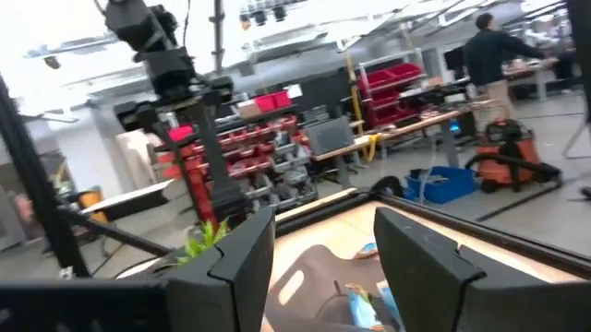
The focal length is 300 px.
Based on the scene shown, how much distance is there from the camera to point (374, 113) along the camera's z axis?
17.388 ft

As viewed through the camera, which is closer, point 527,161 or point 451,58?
point 527,161

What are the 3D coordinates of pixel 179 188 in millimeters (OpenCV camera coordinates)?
(-1064, 189, 2709)

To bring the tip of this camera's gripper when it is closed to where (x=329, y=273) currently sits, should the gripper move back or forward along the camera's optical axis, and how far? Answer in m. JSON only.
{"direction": "forward", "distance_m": 0.321}

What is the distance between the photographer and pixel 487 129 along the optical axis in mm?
2683

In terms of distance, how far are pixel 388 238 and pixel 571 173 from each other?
3.381 m

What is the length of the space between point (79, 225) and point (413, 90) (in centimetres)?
533.8

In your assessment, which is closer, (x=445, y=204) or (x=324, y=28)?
(x=445, y=204)

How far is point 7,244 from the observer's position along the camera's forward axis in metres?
5.089

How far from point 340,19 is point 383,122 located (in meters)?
1.909

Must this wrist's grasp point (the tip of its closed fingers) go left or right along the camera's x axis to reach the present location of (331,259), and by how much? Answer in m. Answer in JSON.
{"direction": "right", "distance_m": 0.040}

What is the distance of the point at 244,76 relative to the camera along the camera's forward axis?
5.182 meters

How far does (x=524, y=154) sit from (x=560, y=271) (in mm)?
2660

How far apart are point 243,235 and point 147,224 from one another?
531.4 centimetres

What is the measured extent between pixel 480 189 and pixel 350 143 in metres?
1.351

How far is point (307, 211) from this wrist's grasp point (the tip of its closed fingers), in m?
0.717

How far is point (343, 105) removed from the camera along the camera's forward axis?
5.292 m

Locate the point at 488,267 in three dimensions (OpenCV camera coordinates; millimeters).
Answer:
(40, 21, 62)

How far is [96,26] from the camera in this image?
4113 millimetres

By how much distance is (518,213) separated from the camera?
85.33 inches

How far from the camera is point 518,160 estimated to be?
2.426 metres

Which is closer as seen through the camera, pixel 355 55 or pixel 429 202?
pixel 429 202

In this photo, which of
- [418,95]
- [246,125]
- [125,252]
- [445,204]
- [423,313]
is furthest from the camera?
[418,95]

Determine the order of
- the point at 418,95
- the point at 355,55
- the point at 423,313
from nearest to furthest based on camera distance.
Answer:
1. the point at 423,313
2. the point at 418,95
3. the point at 355,55

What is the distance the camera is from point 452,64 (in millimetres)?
4547

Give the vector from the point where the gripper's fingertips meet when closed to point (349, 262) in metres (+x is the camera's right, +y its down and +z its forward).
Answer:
(0.063, 0.114, 0.307)

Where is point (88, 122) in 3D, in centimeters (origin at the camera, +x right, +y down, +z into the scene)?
(-366.5, -80.2, 520.4)
